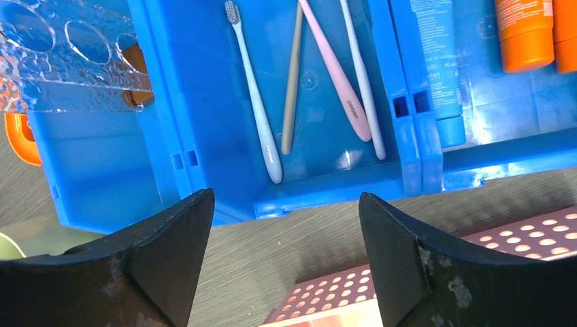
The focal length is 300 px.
<question>Am I to the right of the blue bin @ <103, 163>, meaning I should slide left? Yes or no?</question>
<answer>yes</answer>
<question>The gripper needs to line up with the orange toothpaste tubes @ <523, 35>; what side-to-side move does that take? Answer in centimetres. Reply in plain English.</question>
<answer>The left/right displacement of the orange toothpaste tubes relative to the tool tip is 16.6 cm right.</answer>
<question>I need to line up with the pink toothbrush @ <350, 109>. How far sideways? Answer in centimetres. Reply in plain English.</question>
<answer>The left-right offset of the pink toothbrush @ <350, 109> with respect to the end effector is 5.8 cm right.</answer>
<question>From the tips of the fingers, how far forward along the approach axis is the white toothbrush @ <363, 82>? Answer in centimetres. Reply in plain English.</question>
<answer>The forward distance from the fingertips along the approach axis to the white toothbrush @ <363, 82> is 13.9 cm.</answer>
<question>sideways offset the white toothbrush @ <363, 82> vs gripper
Answer in centimetres. Reply in plain English.</question>
<answer>The left/right displacement of the white toothbrush @ <363, 82> relative to the tool tip is 6.7 cm right.</answer>
<question>What's the depth to the orange toothpaste tubes? Answer in centimetres. Reply in plain English.</question>
<answer>From where the picture was taken, the orange toothpaste tubes are about 20.3 cm away.</answer>
